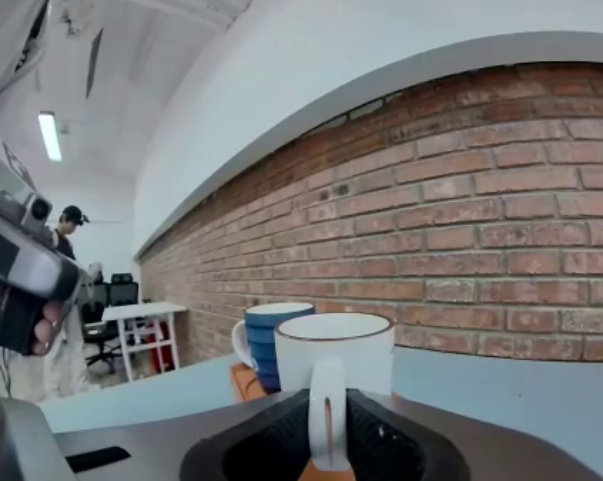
Calculate the distance from the surface at (498, 332) to the surface at (521, 263).
(a) 0.152 m (b) 0.049 m (c) 0.086 m
Answer:
(a) 0.152 m
Calculate the distance from the surface at (411, 104) to the surface at (503, 298).
(a) 1.165 m (b) 2.551 m (c) 0.532 m
Answer:
(c) 0.532 m
Calculate the distance from the surface at (151, 285) to the surface at (503, 239).
(a) 3.378 m (b) 1.880 m (c) 6.069 m
Answer:
(a) 3.378 m
